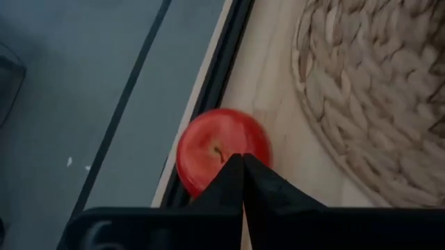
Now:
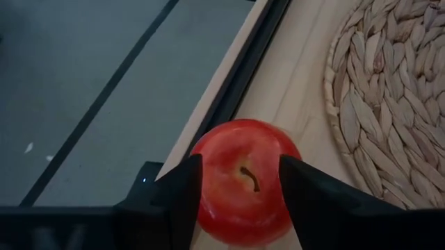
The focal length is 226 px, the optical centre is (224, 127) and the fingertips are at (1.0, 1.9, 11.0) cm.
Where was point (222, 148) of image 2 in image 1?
[200, 132]
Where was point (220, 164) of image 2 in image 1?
[197, 146]
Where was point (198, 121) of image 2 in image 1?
[190, 112]
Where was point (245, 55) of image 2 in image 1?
[223, 41]
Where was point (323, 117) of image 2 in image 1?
[293, 93]
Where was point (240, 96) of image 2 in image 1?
[222, 83]
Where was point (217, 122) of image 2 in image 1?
[204, 110]
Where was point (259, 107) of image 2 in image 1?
[239, 92]
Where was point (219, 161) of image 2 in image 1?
[197, 144]
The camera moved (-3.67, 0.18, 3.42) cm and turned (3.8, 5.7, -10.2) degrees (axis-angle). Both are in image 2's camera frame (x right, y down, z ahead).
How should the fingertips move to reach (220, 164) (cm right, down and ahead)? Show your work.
Same point in image 1: (197, 146)
Lens distortion: small
With the camera's turn undone = (197, 146) rotated by (-3.8, -5.7, 10.2) degrees = (169, 154)
Shift in x = 169 - 220 = -51 px
Pixels from centre = 169 - 224 = -55 px
Depth = (focal length · move right - pixels from centre · move ahead) / shift = (226 · (-3.67) - (-55) · 3.42) / (-51) = (-829.42 - (-188.1)) / (-51) = -641.32 / (-51) = 12.6 cm
Right of the camera = (x - centre x) · depth / focal length = (220 - 224) · 12.6 / 226 = -0.2 cm
Down from the camera = (y - centre y) · depth / focal length = (164 - 127) · 12.6 / 226 = 2.1 cm
From the fingertips = (right, down, depth) - fingertips = (-0.2, 2.1, 12.6) - (1.0, 1.9, 11.0) = (-1.2, 0.2, 1.6) cm
If I closed now, would that point be between the fingertips? maybe
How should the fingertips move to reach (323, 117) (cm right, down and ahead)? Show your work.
Same point in image 1: (293, 93)
Lens distortion: small
With the camera's turn undone = (293, 93) rotated by (-3.8, -5.7, 10.2) degrees = (272, 119)
Shift in x = 272 - 323 = -51 px
Pixels from centre = 272 - 224 = 48 px
Depth = (focal length · move right - pixels from centre · move ahead) / shift = (226 · (-3.67) - 48 · 3.42) / (-51) = (-829.42 - 164.16) / (-51) = -993.58 / (-51) = 19.5 cm
Right of the camera ≈ 8.7 cm
Down from the camera ≈ -0.9 cm
From the fingertips = (right, down, depth) - fingertips = (8.7, -0.9, 19.5) - (1.0, 1.9, 11.0) = (7.7, -2.8, 8.5) cm
If I closed now, would that point be between the fingertips? no
